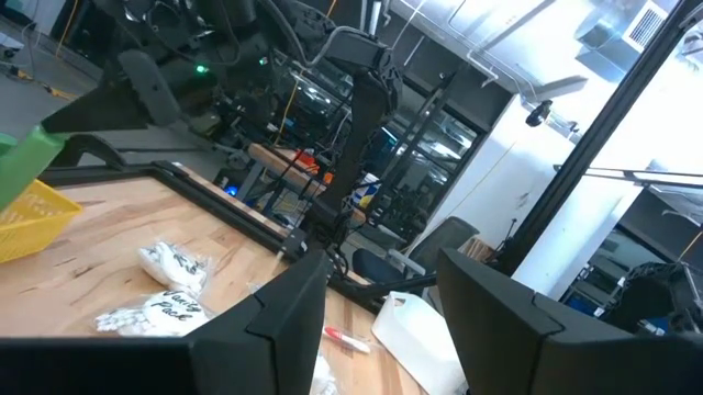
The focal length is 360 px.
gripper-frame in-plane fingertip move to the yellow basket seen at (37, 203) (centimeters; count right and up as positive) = -34.2, -7.2
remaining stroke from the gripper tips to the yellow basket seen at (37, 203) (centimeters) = 24.7
